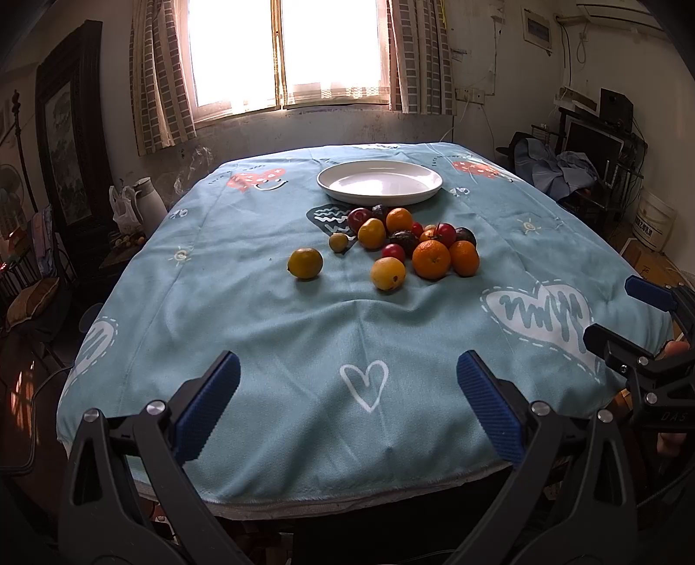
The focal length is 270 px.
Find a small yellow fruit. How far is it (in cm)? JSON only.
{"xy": [387, 271], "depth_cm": 28.5}
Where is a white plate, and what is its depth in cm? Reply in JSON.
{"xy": [394, 183], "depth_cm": 54.0}
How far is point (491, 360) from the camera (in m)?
0.200
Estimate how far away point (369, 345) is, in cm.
23.2
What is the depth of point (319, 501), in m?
0.128
